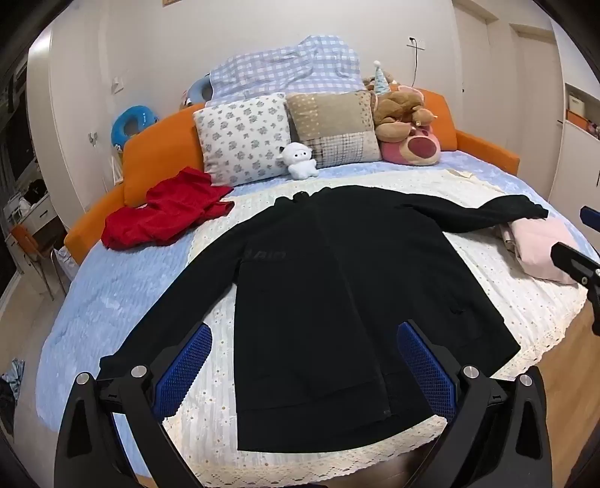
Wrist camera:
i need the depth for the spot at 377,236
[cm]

Estimated at 50.3 cm.

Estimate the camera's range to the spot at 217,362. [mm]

The camera is 340 mm from the spot at 217,362.

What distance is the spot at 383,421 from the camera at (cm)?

It's roughly 23.7 cm from the lens.

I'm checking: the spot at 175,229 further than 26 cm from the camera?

Yes

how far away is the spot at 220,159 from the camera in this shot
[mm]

Approximately 843 mm.

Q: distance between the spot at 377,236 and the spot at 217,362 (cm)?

Just about 41.5 cm.

